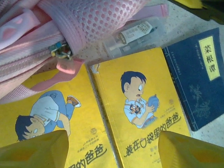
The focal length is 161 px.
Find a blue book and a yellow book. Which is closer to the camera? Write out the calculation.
Blue book: pixel (197, 80), depth ≈ 33.7 cm
Yellow book: pixel (143, 118), depth ≈ 27.9 cm
Depths: 27.9 < 33.7
Closer to the camera: yellow book
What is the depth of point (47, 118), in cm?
22.4
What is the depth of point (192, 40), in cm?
33.2
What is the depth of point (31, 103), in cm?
21.8
